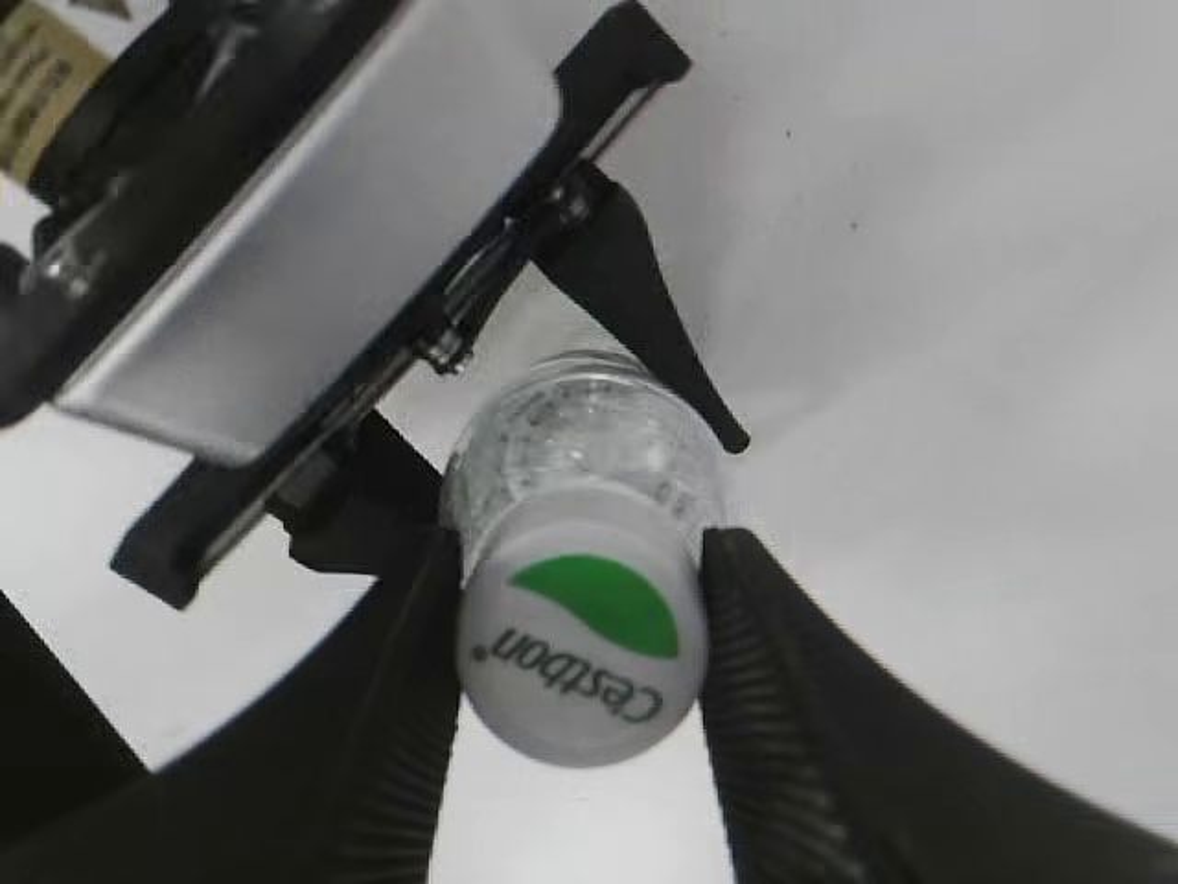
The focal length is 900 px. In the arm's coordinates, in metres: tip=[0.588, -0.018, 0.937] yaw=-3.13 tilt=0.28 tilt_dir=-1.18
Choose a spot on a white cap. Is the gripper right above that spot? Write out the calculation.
White cap: pixel (575, 636)
Where the gripper would land: (584, 598)
Offset right in the picture ~ 0.000 m
Offset up in the picture ~ 0.000 m
Picture right, in the arm's axes = (cos(yaw), sin(yaw)) = (cos(-3.13), sin(-3.13)) = (-1.000, -0.012)
Picture up, in the arm's axes = (-sin(yaw), cos(yaw)) = (0.012, -1.000)
Move = offset right * picture right + offset up * picture up = 0.000 * (-1.000, -0.012) + 0.000 * (0.012, -1.000) = (0.000, 0.000) m
New position = tip + move = (0.588, -0.018) + (0.000, 0.000) = (0.588, -0.018) m
Distance to move = sqrt(0.000**2 + 0.000**2) = 0.000 m
Lined up (within 0.02 m)? 0.000 < 0.02, so yes
